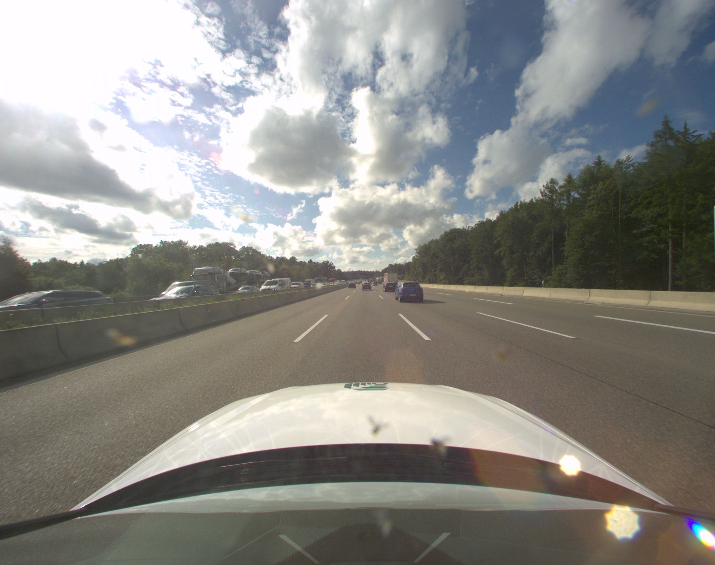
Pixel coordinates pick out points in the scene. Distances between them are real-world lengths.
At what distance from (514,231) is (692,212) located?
128 feet

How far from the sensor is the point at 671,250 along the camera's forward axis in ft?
120

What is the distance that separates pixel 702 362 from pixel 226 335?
10.6 metres

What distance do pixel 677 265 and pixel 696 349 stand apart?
41161 millimetres

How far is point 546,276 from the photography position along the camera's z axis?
60.5m

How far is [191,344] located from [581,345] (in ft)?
30.9

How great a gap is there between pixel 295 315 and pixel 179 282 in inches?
1883

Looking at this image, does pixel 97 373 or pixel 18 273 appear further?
pixel 18 273

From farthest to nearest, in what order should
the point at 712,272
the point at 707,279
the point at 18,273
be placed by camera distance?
the point at 712,272, the point at 707,279, the point at 18,273

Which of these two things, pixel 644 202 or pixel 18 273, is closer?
pixel 18 273

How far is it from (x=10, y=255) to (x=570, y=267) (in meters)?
80.9

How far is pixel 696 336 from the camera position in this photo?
670 centimetres

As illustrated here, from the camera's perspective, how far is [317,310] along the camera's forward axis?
14.9 m

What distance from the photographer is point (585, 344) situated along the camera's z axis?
616cm

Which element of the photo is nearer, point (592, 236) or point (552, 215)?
point (592, 236)

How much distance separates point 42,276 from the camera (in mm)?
35448

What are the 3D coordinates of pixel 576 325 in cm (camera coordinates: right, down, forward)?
(688, 143, 859)

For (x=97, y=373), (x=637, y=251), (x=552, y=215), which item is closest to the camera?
(x=97, y=373)

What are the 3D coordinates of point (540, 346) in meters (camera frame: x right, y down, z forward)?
(4.02, 1.47, 6.04)

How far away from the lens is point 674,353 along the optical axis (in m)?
5.31

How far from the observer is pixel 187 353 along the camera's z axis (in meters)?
6.01

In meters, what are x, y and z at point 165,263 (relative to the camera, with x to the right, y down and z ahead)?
(-36.42, -3.16, 49.35)

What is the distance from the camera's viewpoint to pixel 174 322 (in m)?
8.69
